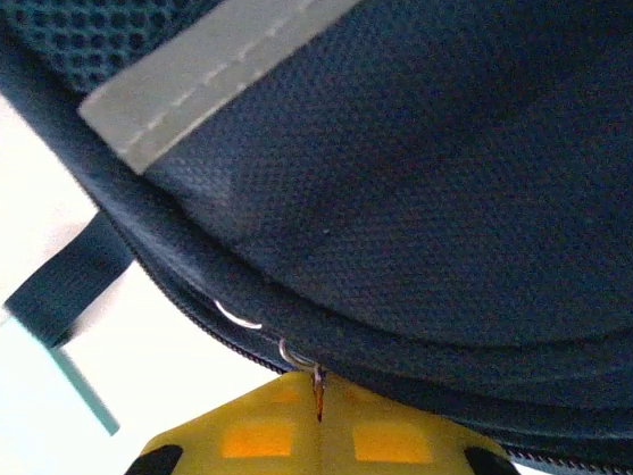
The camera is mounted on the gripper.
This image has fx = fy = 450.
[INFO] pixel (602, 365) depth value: 2.9 in
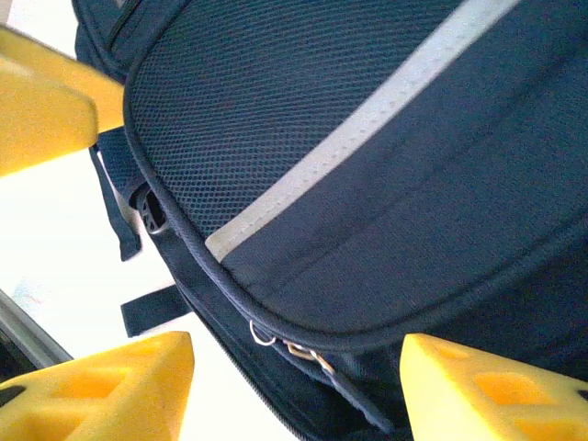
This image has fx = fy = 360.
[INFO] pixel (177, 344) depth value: 3.3 in
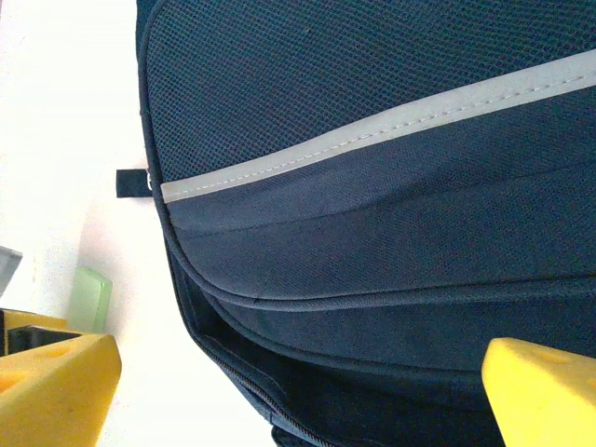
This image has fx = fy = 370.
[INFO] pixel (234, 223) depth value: 6.1 in
